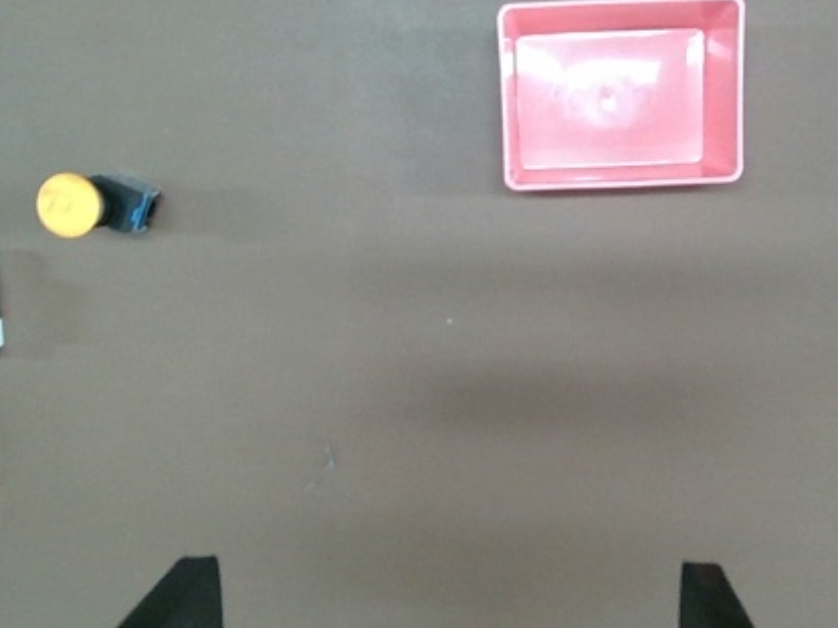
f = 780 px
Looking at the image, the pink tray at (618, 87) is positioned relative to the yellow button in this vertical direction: up.
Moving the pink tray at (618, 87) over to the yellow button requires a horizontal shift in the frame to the left.
